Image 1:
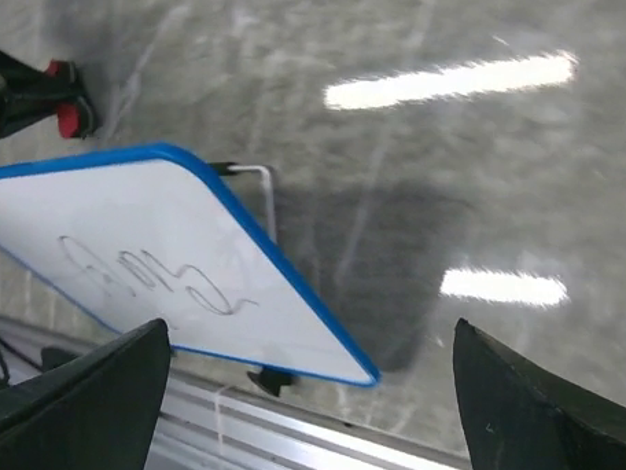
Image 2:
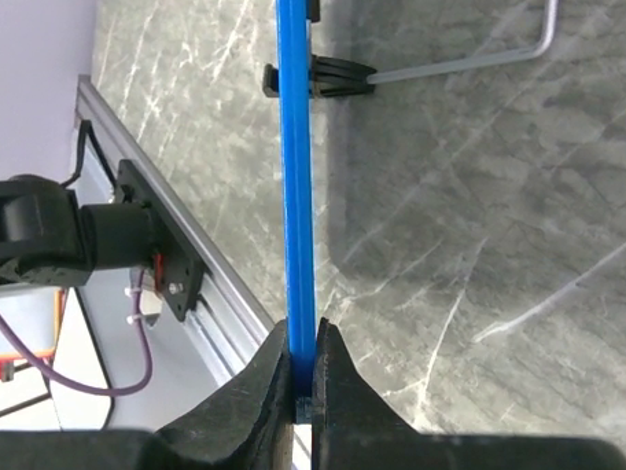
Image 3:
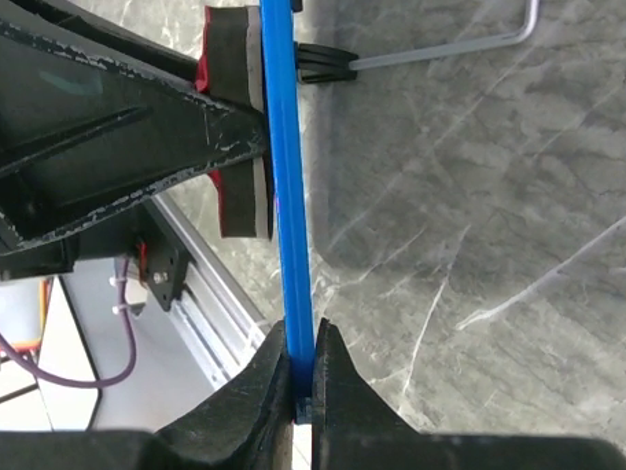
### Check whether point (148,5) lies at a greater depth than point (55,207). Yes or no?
yes

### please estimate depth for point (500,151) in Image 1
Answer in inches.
Around 11.6 inches.

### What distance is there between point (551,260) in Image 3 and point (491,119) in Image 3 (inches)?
Approximately 2.5 inches.

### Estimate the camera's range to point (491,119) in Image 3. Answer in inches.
It's roughly 9.0 inches from the lens.

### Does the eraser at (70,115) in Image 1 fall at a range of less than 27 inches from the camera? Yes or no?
yes

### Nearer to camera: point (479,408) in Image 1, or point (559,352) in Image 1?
I'd say point (479,408) in Image 1.

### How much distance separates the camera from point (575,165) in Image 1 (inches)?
It's 10.7 inches away.

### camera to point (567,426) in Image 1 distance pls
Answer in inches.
3.0 inches, roughly.

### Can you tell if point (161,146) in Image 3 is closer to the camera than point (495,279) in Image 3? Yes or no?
yes

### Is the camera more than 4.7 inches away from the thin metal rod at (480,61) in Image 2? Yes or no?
yes

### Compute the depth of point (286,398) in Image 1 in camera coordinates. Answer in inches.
The camera is 16.8 inches from point (286,398) in Image 1.

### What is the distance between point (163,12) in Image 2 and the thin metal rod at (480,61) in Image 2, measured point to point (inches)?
roughly 14.1 inches

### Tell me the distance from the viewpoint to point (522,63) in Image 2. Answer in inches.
Close to 8.8 inches.

